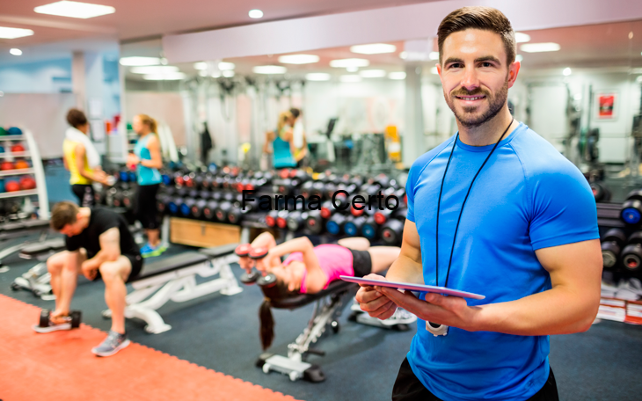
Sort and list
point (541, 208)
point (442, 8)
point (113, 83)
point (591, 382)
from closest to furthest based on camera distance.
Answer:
point (541, 208) → point (591, 382) → point (442, 8) → point (113, 83)

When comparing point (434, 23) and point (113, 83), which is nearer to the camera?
point (434, 23)

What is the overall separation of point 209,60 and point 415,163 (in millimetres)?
4856

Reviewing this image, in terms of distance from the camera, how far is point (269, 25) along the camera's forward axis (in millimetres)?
4945

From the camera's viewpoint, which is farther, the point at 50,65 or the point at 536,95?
the point at 50,65

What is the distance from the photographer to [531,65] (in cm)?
496

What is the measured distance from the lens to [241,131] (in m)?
6.84

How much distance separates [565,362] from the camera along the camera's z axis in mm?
2605

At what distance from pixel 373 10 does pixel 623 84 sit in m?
2.24

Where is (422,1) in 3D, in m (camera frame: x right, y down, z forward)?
(0.89, -1.75, 4.15)

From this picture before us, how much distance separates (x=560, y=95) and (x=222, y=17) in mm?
3596

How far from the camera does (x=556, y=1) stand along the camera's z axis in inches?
141

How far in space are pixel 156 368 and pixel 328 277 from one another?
1.08m

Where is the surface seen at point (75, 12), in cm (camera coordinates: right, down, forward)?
(-236, -180, 454)

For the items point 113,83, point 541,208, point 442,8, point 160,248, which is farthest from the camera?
point 113,83

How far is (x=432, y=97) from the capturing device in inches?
218

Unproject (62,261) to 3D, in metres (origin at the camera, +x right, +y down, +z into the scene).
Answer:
(-1.76, 0.42, 3.21)

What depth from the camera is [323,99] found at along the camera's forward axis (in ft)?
20.9

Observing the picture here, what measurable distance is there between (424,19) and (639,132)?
201 cm

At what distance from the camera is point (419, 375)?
103 cm

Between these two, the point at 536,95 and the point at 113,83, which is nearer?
the point at 536,95

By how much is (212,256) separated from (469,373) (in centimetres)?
292

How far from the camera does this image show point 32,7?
428 cm
